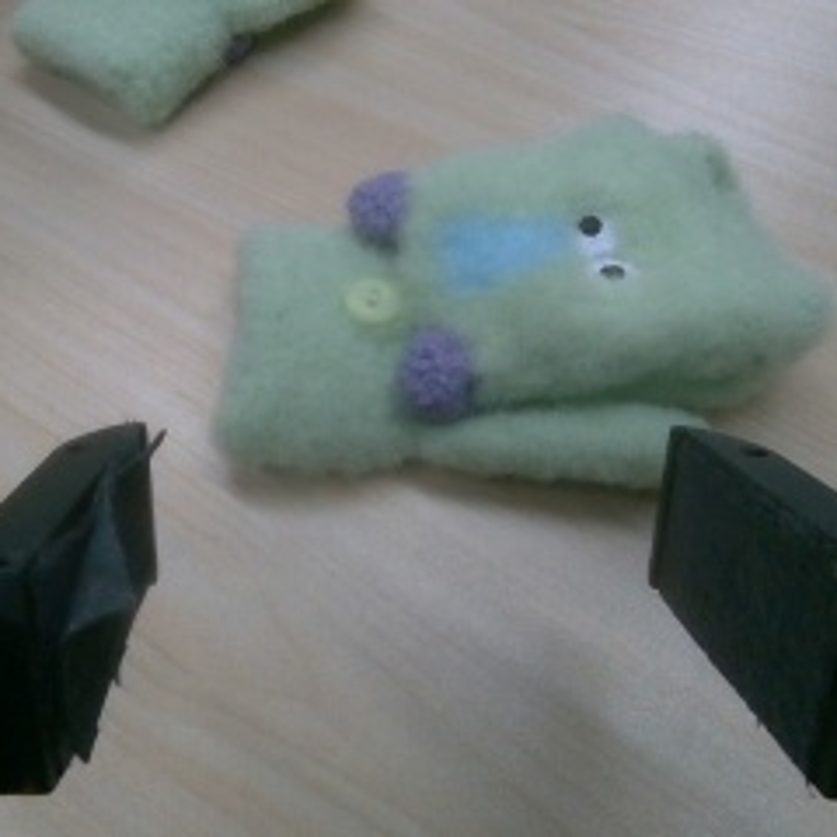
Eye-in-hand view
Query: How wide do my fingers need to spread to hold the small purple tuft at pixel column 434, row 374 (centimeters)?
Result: About 1.3 cm.
